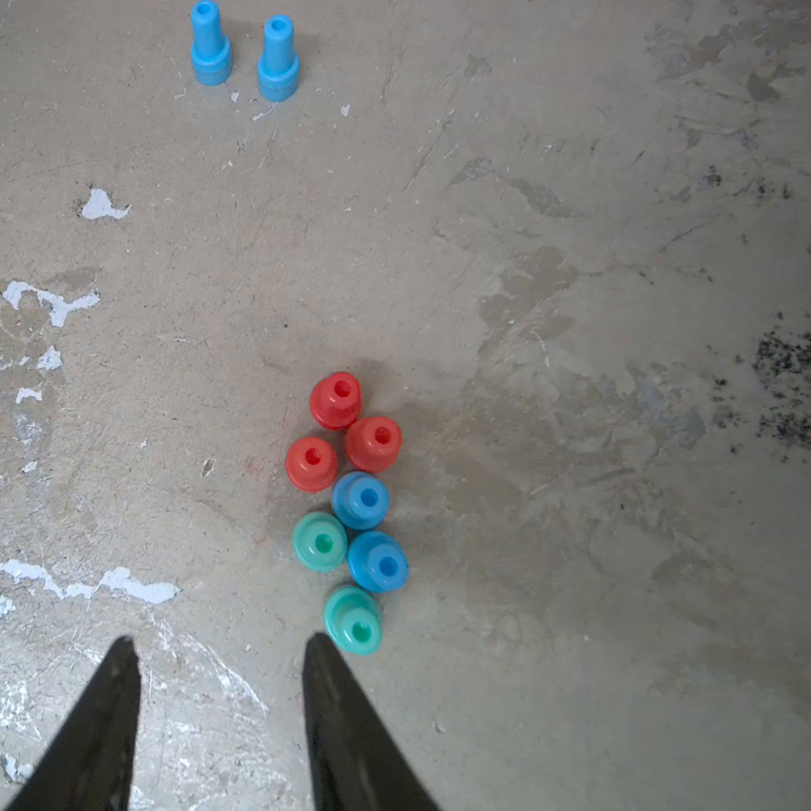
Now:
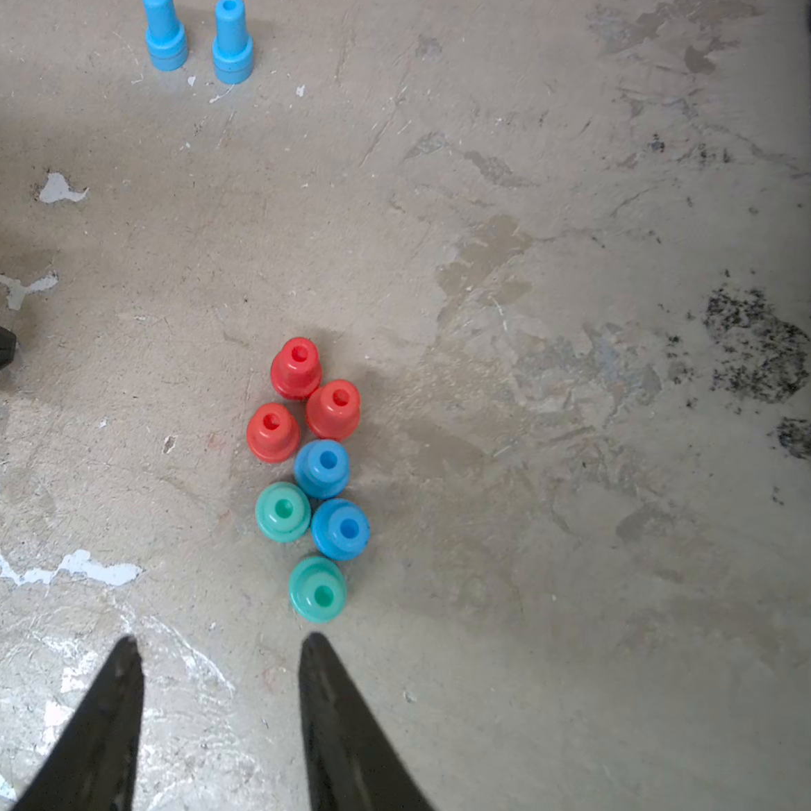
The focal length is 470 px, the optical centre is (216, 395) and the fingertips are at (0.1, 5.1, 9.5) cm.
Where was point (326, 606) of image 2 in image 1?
[364, 642]
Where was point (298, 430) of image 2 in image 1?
[337, 461]
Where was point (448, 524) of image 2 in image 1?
[482, 560]
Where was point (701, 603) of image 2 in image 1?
[735, 651]
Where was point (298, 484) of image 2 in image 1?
[336, 515]
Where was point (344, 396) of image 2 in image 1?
[386, 434]
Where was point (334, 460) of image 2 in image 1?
[375, 498]
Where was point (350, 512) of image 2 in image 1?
[390, 549]
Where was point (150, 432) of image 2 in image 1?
[189, 455]
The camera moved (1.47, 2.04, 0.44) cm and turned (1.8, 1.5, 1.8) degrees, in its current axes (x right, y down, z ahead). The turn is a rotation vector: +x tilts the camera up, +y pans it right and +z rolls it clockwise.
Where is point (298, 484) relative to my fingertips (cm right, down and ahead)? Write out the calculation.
Match in image 1: (336, 515)
Lens distortion: small
With the camera's turn undone = (336, 515) rotated by (-1.8, -1.5, -1.8) degrees = (328, 526)
Parallax in y = 526 - 484 = 42 px
Pixels from centre = 526 - 395 = 131 px
Depth = (focal length * move down - pixels from centre * move ahead) / parallax = (470 * 2.04 - 131 * 0.44) / 42 = (958.8 - 57.64) / 42 = 901.16 / 42 = 21.5 cm
Right of the camera ≈ 3.8 cm
Down from the camera ≈ 3.8 cm
Offset = (right, down, depth) - fingertips = (3.8, 3.8, 21.5) - (0.1, 5.1, 9.5) = (3.7, -1.3, 12.0) cm
Would closing now pinch that exact spot? no
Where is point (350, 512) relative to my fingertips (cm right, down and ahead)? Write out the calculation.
Match in image 1: (390, 549)
Lens distortion: small
With the camera's turn undone = (390, 549) rotated by (-1.8, -1.5, -1.8) degrees = (383, 559)
Parallax in y = 559 - 512 = 47 px
Pixels from centre = 559 - 395 = 164 px
Depth = (focal length * move down - pixels from centre * move ahead) / parallax = (470 * 2.04 - 164 * 0.44) / 47 = (958.8 - 72.16) / 47 = 886.64 / 47 = 18.9 cm
Right of the camera ≈ 5.4 cm
Down from the camera ≈ 4.4 cm
Offset = (right, down, depth) - fingertips = (5.4, 4.4, 18.9) - (0.1, 5.1, 9.5) = (5.3, -0.7, 9.4) cm
Would closing now pinch that exact spot? no
